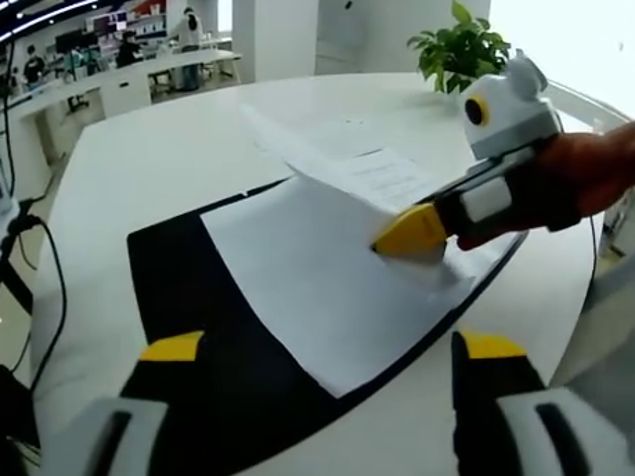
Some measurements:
Using depth, how far is the surface at (x=360, y=292) from the blank white sheet at pixel (x=316, y=278)?
They're about 48mm apart.

Using depth, how far is the surface at (x=329, y=24) from the surface at (x=127, y=44)?
They're about 2852mm apart.

Using depth, how far is the surface at (x=103, y=74) from the surface at (x=569, y=245)?
They're about 3364mm apart.

Using depth, how far is the surface at (x=280, y=211) from the surface at (x=289, y=15)?
They're about 2860mm apart.

For this image, determine the depth of the blank white sheet at pixel (x=316, y=278).
About 302mm from the camera.

How far is the surface at (x=329, y=24) from me, looking through this camera?
Roughly 2858mm from the viewpoint.

Please identify which of the surface at (x=360, y=292) and the surface at (x=103, y=74) is nearest the camera.
The surface at (x=360, y=292).

Determine whether the surface at (x=280, y=211) or the surface at (x=127, y=44) is closer to the camera.
The surface at (x=280, y=211) is nearer.

